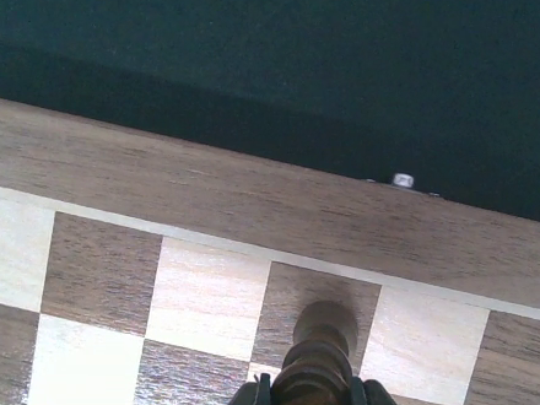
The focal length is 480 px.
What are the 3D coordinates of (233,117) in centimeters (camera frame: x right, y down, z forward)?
(-1.1, -2.6, 15.3)

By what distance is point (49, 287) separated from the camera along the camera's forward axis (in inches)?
5.36

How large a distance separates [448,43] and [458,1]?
12mm

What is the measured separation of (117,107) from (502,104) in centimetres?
12.0

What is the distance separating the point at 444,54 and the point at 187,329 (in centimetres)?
11.2

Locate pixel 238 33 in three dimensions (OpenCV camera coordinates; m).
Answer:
(-0.009, -0.051, 0.152)

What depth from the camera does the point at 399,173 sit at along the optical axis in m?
0.150

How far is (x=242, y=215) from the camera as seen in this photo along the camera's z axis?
13.0 cm

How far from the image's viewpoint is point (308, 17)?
150mm

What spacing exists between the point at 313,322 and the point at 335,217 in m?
0.028

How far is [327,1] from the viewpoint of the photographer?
0.488ft

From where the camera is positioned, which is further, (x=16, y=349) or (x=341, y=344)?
(x=16, y=349)

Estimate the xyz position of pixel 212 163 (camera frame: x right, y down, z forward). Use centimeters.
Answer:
(-1.5, -1.0, 13.0)

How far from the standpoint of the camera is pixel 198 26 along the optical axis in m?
0.153

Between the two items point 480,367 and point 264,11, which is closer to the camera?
point 480,367

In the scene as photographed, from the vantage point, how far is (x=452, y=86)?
5.79 inches

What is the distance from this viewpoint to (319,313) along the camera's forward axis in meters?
0.126

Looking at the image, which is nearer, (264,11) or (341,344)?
(341,344)

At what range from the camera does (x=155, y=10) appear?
0.154m

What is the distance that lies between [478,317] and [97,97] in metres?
0.132

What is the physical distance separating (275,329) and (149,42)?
0.096m
